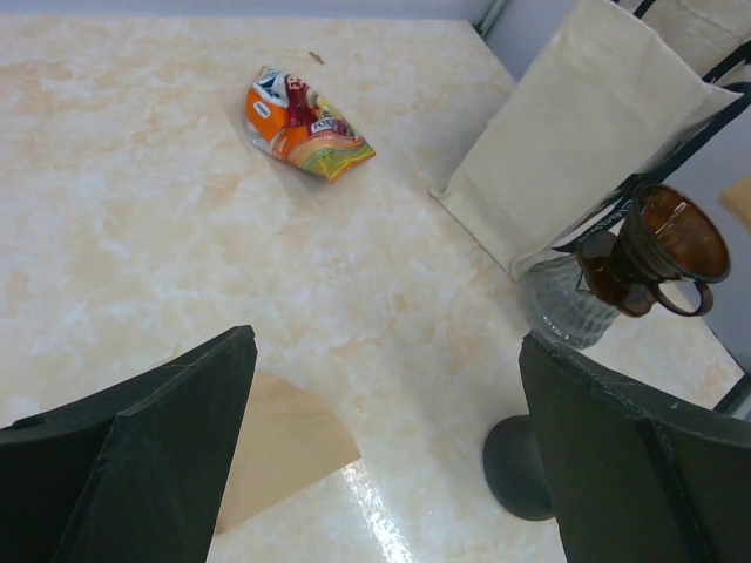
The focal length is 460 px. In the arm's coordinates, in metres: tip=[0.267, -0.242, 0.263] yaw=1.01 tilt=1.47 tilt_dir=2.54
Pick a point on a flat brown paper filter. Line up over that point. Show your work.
Flat brown paper filter: pixel (282, 440)
Going straight down, the gripper lands at: (267, 474)
Gap right in the image ≈ 0.007 m
Gap up in the image ≈ 0.023 m
Image right, in the arm's axes = (cos(yaw), sin(yaw)) = (cos(1.01), sin(1.01)) = (0.532, 0.847)
Image up, in the arm's axes = (-sin(yaw), cos(yaw)) = (-0.847, 0.532)
Move = gap right * image right + gap up * image up = 0.007 * (0.532, 0.847) + 0.023 * (-0.847, 0.532) = (-0.016, 0.018) m
New position = tip + move = (0.267, -0.242) + (-0.016, 0.018) = (0.251, -0.224) m
Length of the move = sqrt((-0.016)^2 + 0.018^2) = 0.024 m
Lined up before moving (within 0.02 m)? 0.024 >= 0.02, so no
